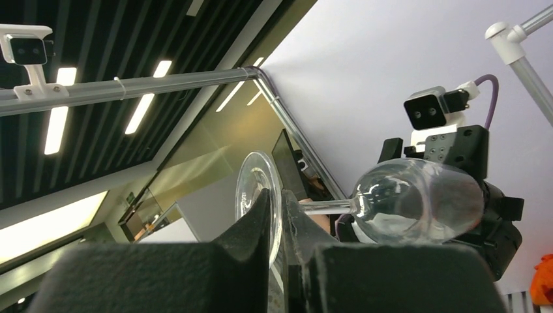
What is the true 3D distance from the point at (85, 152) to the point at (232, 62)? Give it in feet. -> around 6.1 ft
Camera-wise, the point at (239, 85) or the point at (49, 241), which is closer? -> the point at (239, 85)
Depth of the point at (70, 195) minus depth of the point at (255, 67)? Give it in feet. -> around 8.0 ft
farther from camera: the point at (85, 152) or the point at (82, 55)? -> the point at (85, 152)
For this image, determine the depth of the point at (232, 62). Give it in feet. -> around 9.3 ft
